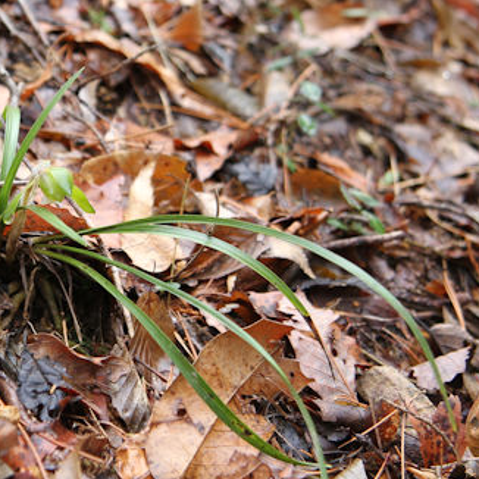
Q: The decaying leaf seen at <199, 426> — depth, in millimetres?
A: Around 364 mm
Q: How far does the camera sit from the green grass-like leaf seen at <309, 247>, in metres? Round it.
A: Around 0.36 m
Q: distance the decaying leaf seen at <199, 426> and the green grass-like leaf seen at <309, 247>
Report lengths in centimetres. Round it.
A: Around 10 cm
